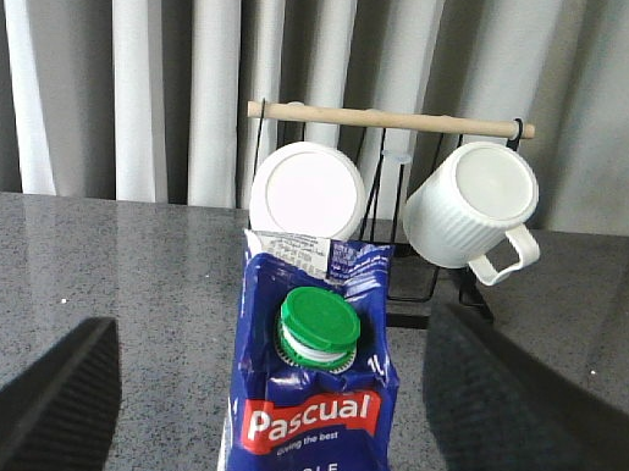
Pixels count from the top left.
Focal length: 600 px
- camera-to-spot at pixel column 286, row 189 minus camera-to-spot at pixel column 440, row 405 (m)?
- 0.331 meters farther.
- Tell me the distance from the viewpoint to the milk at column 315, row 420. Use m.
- About 0.215 meters from the camera.
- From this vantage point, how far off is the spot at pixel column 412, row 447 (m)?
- About 0.428 meters from the camera.
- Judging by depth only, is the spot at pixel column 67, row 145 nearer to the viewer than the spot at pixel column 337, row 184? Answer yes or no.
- no
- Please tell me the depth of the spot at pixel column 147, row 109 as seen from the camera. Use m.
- Maybe 0.629 meters.
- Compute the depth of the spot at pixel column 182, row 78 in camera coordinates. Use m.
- Depth: 0.649 meters.
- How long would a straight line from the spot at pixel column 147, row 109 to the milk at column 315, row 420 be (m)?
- ~0.493 meters
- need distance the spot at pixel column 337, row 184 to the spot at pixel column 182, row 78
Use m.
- Straight line: 0.295 meters.
